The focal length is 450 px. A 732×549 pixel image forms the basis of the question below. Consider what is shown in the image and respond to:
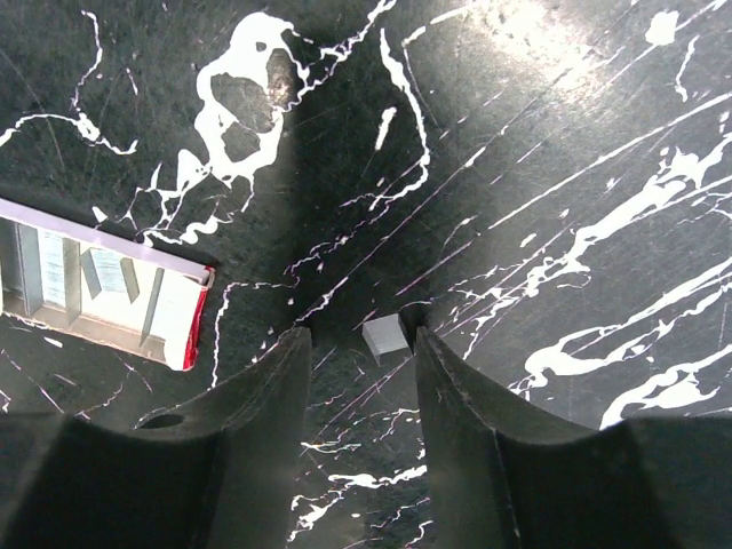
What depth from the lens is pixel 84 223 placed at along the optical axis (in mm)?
133

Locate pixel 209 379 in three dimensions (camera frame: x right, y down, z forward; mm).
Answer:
(-59, 37, 167)

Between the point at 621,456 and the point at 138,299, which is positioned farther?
the point at 138,299

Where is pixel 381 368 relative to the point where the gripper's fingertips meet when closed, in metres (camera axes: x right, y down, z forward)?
(0.007, 0.012, 0.011)

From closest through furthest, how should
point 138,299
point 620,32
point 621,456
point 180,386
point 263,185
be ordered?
point 621,456 → point 620,32 → point 263,185 → point 138,299 → point 180,386

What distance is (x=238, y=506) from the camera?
0.064 metres

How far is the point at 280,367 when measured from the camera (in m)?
0.105

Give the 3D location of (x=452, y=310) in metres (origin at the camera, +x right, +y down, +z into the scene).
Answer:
(0.027, 0.010, 0.144)

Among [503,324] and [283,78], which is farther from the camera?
[503,324]

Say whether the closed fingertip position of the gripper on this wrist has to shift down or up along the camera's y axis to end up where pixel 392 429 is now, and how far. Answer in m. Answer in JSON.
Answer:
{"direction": "down", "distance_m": 0.040}

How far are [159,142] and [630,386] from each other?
172 millimetres

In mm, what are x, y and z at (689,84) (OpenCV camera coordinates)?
(75, -46, 104)

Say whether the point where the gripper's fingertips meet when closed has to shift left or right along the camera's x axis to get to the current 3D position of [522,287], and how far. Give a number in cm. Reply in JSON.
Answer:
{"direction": "right", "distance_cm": 4.9}

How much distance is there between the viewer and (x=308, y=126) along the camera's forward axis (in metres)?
0.114

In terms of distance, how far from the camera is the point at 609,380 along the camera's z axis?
6.22 inches

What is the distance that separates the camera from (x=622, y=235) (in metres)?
0.126

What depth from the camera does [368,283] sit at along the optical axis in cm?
14.0

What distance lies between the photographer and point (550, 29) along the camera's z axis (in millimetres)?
99

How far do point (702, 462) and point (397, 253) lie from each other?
0.105 meters

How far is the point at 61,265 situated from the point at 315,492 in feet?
0.468

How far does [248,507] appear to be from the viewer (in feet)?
0.225

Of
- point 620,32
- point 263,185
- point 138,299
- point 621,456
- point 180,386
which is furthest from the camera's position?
point 180,386

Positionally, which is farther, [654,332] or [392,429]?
[392,429]

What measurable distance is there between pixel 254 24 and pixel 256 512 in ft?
0.331

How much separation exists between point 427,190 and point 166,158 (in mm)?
71

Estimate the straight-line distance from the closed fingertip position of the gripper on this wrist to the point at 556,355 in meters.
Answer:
0.067
